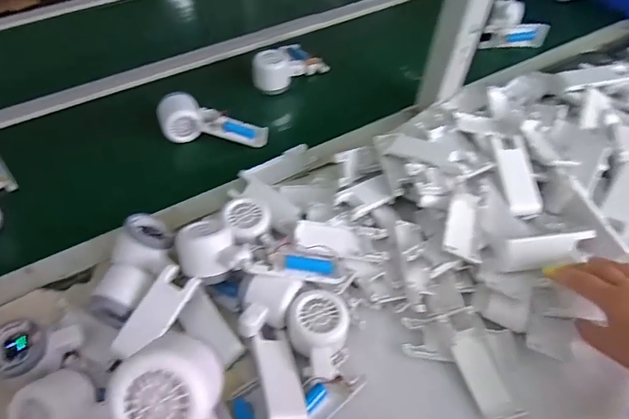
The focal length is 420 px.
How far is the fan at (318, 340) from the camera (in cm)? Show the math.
Edges: (319, 289), (319, 379)
Actual size ~ 9.0 cm
Size in the image = 379 - 289 = 90 px
Depth = focal length * actual size / size in the image = 420 * 9.0 / 90 = 42.0 cm
